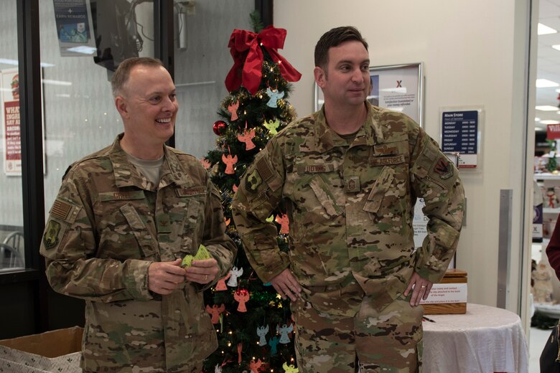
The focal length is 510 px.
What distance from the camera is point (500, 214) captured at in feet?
9.91

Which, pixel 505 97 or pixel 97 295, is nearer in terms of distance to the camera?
pixel 97 295

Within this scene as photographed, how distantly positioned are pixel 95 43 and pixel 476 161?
2.35m

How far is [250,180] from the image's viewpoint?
1858 mm

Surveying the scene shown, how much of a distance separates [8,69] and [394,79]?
2.27 m

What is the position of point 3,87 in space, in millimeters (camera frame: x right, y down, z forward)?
(-1338, -477, 2467)

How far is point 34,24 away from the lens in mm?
2447

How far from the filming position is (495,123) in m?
3.03

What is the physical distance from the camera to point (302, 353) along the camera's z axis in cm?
174

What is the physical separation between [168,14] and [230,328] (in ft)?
6.53

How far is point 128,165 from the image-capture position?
1553mm

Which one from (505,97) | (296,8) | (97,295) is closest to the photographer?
(97,295)

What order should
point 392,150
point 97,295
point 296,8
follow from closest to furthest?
point 97,295, point 392,150, point 296,8

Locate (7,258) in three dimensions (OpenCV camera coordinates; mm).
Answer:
(-1312, 348, 2457)

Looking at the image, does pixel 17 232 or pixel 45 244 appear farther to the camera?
pixel 17 232

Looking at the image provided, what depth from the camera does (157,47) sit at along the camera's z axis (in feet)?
10.8

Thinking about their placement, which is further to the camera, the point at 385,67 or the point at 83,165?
the point at 385,67

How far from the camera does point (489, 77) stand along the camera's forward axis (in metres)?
3.06

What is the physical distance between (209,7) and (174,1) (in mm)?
319

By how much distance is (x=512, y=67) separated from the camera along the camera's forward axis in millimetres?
2982

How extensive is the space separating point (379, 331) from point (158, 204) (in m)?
0.81

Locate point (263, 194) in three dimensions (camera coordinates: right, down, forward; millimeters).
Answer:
(-61, 30, 1851)

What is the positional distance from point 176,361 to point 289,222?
2.06 ft
